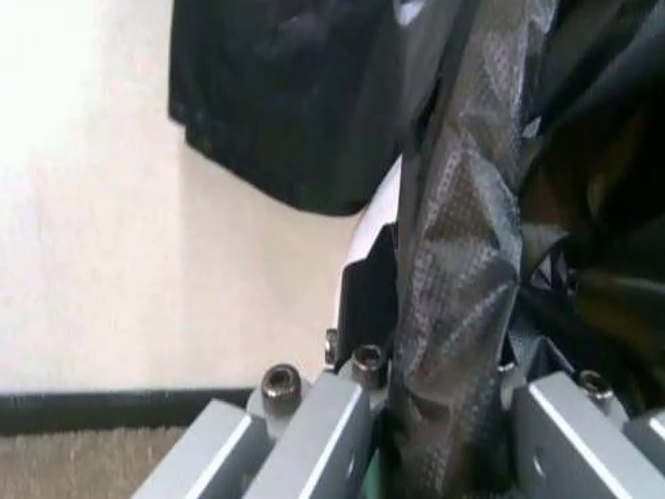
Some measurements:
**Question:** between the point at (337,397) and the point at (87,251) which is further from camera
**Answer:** The point at (87,251)

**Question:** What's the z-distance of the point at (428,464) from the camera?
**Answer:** 8 cm

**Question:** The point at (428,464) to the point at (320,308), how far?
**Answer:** 42 cm

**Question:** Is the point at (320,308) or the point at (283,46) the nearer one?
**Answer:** The point at (283,46)

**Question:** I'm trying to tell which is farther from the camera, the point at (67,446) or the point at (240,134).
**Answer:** The point at (67,446)

